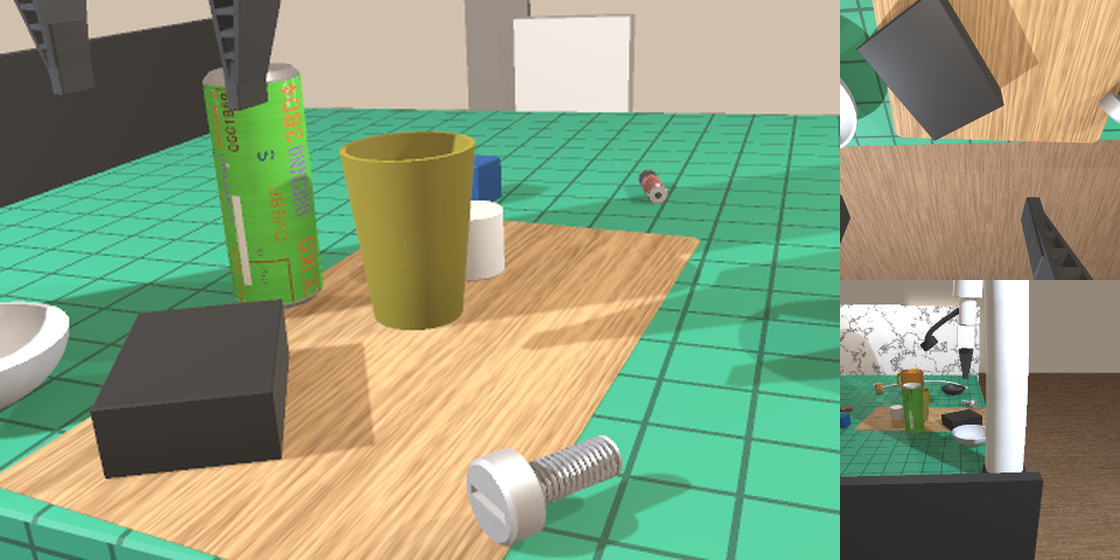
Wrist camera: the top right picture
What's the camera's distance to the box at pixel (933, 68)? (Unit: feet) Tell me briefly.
0.6 ft from the camera.
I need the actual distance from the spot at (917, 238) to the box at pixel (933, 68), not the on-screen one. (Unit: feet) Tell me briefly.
Best guess: 5.6 ft.
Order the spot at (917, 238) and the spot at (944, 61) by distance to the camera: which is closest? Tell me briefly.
The spot at (944, 61).
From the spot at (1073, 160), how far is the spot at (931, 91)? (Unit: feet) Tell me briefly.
roughly 4.0 ft
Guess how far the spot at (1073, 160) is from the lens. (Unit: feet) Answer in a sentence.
It's about 4.3 ft away.
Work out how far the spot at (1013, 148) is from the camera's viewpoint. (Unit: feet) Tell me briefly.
Looks like 4.1 ft.
